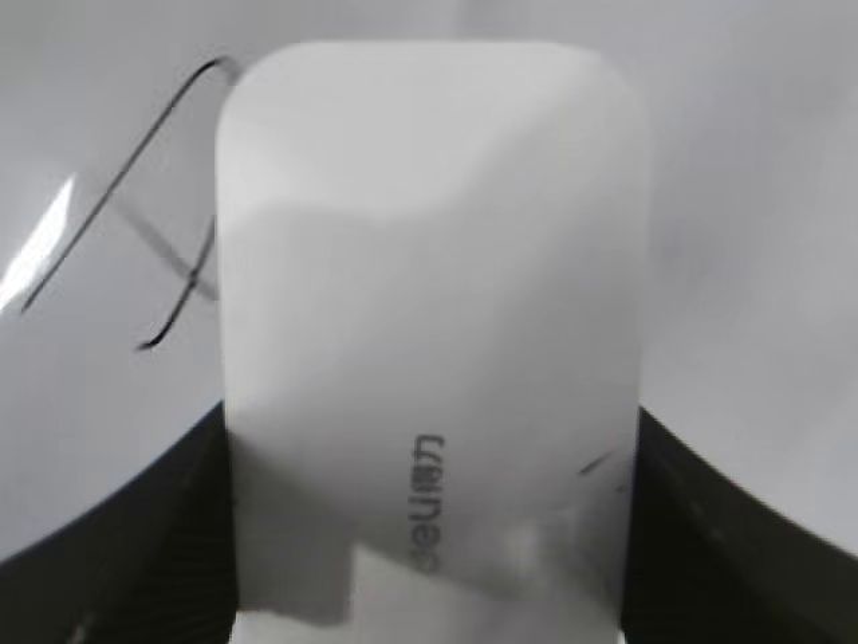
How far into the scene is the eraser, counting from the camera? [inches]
roughly 4 inches
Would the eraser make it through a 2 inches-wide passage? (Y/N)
N
